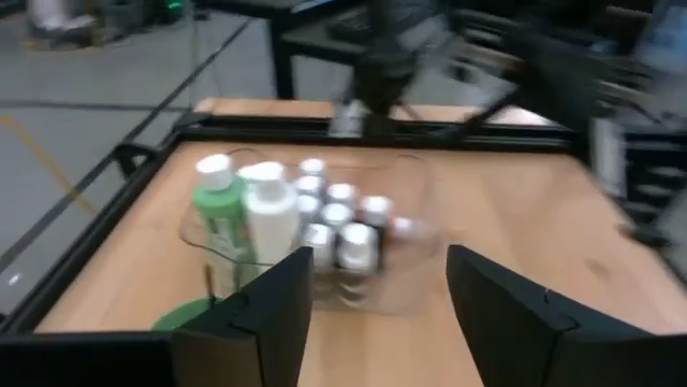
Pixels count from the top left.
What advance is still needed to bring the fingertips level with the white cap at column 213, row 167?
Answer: 196 mm
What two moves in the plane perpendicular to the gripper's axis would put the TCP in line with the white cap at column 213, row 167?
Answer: 127 mm left / 23 mm down
